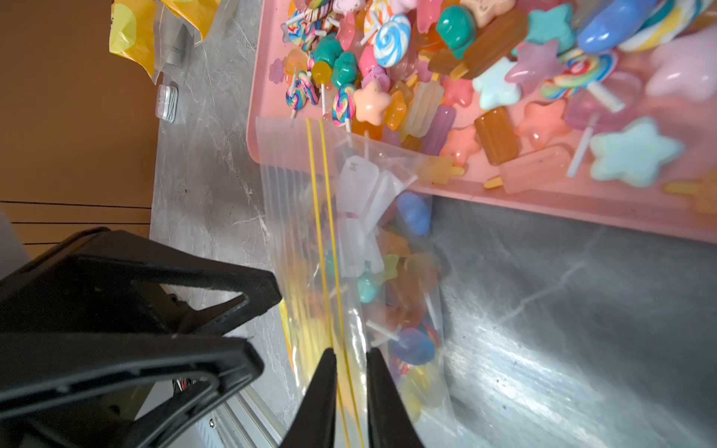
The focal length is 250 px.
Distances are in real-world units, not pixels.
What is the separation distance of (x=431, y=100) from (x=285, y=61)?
0.569 feet

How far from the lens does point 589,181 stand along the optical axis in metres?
0.110

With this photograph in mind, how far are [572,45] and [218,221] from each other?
372mm

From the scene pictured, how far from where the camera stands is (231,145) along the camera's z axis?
12.87 inches

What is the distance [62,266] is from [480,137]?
0.647 ft

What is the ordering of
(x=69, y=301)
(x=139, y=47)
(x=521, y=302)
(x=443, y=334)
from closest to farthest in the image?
1. (x=69, y=301)
2. (x=521, y=302)
3. (x=443, y=334)
4. (x=139, y=47)

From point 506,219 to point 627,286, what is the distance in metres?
0.051

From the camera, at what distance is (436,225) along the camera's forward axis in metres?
0.156

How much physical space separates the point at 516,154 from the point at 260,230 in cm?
24.3

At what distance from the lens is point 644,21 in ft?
0.302

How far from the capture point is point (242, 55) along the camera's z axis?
1.035ft

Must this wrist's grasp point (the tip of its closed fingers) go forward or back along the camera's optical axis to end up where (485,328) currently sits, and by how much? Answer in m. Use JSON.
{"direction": "forward", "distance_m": 0.043}

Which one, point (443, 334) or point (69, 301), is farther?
point (443, 334)

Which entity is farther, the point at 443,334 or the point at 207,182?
the point at 207,182

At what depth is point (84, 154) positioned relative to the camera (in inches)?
19.18

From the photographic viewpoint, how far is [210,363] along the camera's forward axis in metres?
0.087

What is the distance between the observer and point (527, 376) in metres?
0.125

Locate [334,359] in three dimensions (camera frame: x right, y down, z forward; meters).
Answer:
(-0.006, 0.045, 0.086)

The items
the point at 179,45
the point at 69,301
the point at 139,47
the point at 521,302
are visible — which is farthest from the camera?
the point at 179,45

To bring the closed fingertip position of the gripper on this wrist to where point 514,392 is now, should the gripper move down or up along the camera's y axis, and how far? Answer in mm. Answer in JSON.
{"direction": "down", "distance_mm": 33}

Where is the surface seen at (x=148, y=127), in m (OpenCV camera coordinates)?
(-0.439, -0.184, 0.547)

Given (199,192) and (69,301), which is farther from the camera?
(199,192)

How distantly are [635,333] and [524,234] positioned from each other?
5.3 centimetres

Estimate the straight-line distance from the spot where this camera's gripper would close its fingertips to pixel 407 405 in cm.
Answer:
7.5

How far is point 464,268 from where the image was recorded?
146mm

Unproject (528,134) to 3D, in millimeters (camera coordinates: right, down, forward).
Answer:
(88, -39, 124)

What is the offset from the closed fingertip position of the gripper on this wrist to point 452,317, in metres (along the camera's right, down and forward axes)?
(0.060, 0.004, 0.054)
